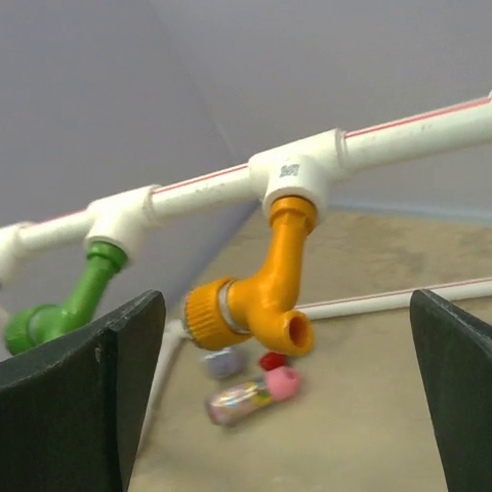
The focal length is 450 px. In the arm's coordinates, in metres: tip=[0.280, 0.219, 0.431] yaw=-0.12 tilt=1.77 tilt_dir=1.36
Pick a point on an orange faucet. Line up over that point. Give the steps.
Orange faucet: at (237, 310)
Going straight down, the gripper lands: below the picture
Offset right in the picture ≈ -0.048 m
Offset up in the picture ≈ 0.054 m
Picture right, in the arm's axes = (cos(yaw), sin(yaw)) = (cos(-0.12), sin(-0.12)) = (0.993, -0.120)
Picture up, in the arm's axes = (-sin(yaw), cos(yaw)) = (0.120, 0.993)
Move = offset right · picture right + offset up · picture up = -0.048 · (0.993, -0.120) + 0.054 · (0.120, 0.993) = (-0.041, 0.059) m
Goal = tip + move = (0.280, 0.219) + (-0.041, 0.059) = (0.239, 0.278) m
Distance to move = √((-0.041)² + 0.059²) = 0.072 m
Lined up to begin with (within 0.02 m)? 0.072 ≥ 0.02, so no
